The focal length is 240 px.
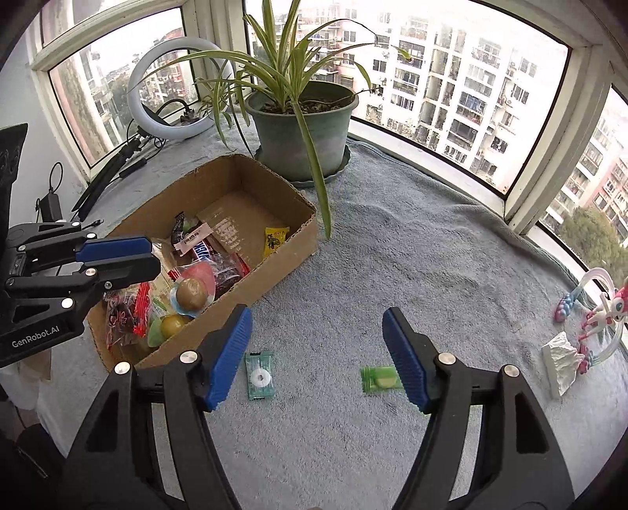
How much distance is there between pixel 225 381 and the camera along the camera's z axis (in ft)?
0.246

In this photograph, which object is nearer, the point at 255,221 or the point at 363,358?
the point at 363,358

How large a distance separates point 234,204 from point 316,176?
0.129 meters

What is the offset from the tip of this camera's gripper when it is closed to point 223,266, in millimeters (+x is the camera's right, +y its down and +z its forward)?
(-86, -19, 83)

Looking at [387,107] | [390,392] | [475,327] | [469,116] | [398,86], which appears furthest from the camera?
[387,107]

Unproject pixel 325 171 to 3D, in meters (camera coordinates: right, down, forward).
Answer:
(0.015, -0.108, 0.330)

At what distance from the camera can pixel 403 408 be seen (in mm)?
177

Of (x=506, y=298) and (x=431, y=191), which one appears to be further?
(x=431, y=191)

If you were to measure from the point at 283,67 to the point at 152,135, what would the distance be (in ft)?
1.106

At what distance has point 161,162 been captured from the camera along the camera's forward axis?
0.399 m

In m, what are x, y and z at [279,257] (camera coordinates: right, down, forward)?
(-0.032, 0.008, 0.210)

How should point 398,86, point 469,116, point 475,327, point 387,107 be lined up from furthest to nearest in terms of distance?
1. point 387,107
2. point 398,86
3. point 469,116
4. point 475,327

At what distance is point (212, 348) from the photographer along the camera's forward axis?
0.261ft

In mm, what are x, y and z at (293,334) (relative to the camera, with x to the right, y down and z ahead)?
(-21, 84, 222)

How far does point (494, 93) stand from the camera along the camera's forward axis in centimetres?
21.4

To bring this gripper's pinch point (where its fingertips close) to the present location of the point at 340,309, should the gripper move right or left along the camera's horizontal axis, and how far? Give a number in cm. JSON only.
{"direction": "right", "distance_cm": 2.4}

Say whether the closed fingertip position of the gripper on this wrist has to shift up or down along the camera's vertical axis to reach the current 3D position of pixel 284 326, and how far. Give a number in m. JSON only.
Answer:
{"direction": "down", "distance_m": 0.041}

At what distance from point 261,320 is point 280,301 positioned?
0.090 ft

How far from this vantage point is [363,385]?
0.633ft

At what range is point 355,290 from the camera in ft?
0.813

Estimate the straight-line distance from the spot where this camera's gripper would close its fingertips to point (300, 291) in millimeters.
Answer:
120

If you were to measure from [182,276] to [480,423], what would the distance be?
0.328 m

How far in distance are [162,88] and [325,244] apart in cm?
57.4

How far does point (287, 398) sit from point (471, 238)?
301 mm

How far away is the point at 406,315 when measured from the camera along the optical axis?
231mm

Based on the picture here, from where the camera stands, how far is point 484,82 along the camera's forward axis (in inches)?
8.42

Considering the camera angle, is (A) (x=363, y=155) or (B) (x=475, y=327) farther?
(A) (x=363, y=155)
